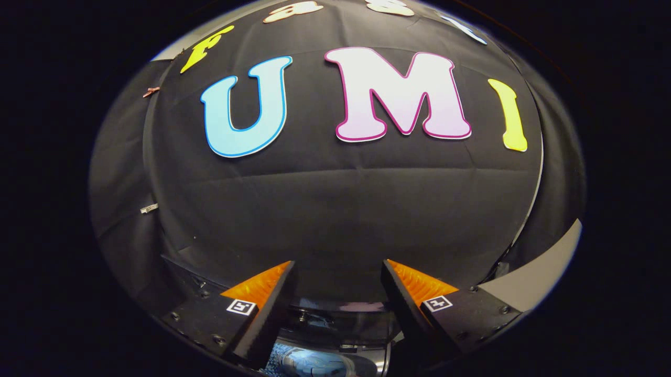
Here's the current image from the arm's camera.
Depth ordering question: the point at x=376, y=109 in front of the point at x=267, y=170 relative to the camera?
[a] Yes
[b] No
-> a
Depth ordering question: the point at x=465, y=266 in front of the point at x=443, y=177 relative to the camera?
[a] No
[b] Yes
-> a
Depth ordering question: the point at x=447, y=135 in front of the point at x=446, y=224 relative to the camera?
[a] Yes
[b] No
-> a
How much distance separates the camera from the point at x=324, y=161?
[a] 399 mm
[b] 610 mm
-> a
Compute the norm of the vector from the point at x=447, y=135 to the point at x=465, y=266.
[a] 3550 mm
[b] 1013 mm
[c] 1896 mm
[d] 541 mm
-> d
